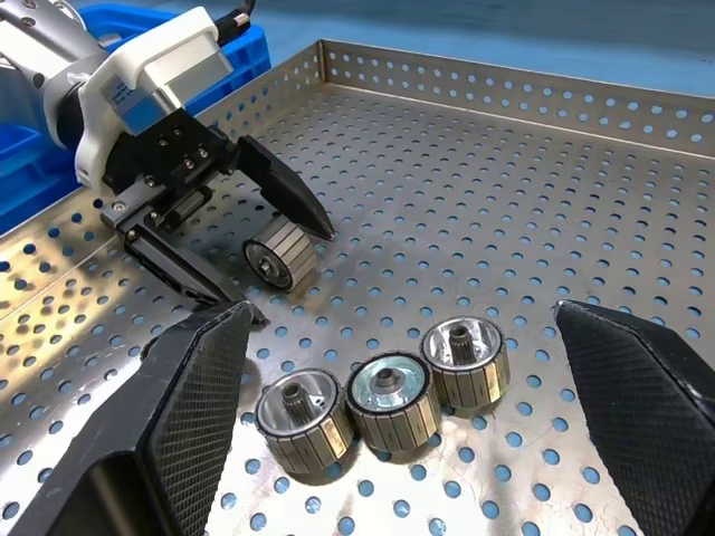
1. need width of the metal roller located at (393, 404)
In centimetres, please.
approximately 3 cm
